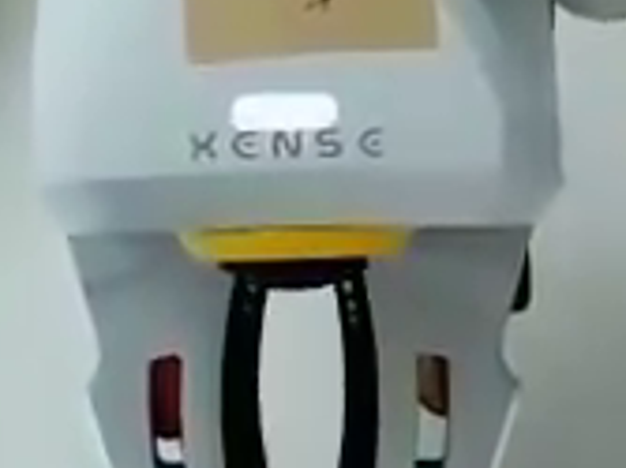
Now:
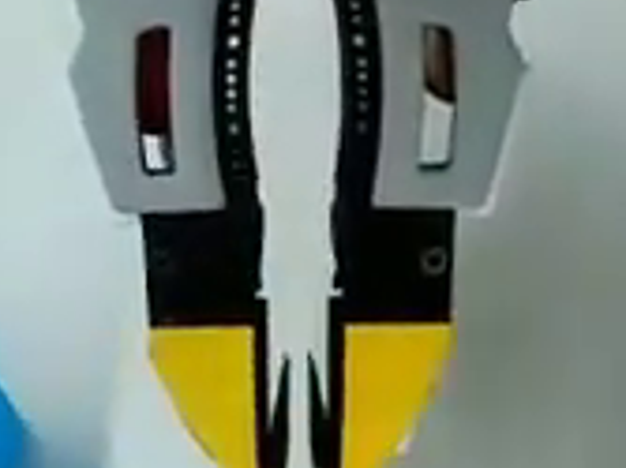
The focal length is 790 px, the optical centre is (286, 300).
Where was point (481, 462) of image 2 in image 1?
out of view
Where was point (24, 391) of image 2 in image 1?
out of view
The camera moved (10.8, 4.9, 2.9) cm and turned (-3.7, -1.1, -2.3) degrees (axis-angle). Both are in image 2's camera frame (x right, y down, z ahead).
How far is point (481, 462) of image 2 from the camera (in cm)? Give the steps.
Match in image 1: out of view, so can't triangulate
Depth by eye: about 21.2 cm
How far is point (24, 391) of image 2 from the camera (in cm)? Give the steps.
Match in image 1: out of view, so can't triangulate
Depth by eye: about 23.7 cm
